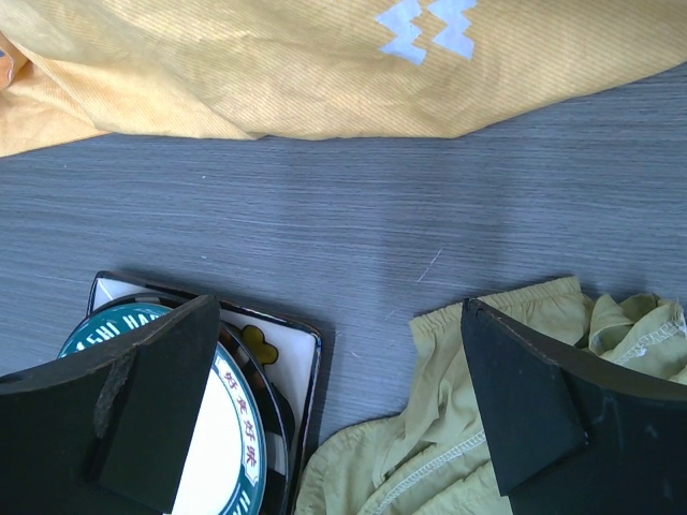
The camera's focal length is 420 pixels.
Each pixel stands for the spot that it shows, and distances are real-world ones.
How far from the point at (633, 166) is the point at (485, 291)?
The distance is about 110 mm.
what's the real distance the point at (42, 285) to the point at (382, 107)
It comes to 359 mm.
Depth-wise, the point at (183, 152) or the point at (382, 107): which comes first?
The point at (382, 107) is closer.
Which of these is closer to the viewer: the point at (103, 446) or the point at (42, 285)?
Looks like the point at (103, 446).
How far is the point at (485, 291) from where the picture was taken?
Its depth is about 266 mm.
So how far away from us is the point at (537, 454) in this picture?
It's 91 mm away.
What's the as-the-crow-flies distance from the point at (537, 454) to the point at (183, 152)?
Roughly 331 mm in a straight line.
